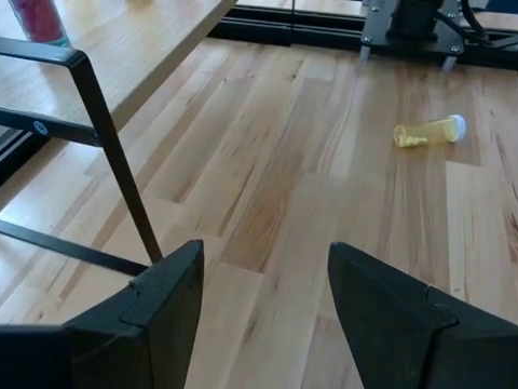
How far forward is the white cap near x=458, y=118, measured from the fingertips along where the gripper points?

9.7 inches.

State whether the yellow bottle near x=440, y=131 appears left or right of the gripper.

Right.

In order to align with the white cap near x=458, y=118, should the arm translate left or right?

Right.

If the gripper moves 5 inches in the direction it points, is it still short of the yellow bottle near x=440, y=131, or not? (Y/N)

Y.

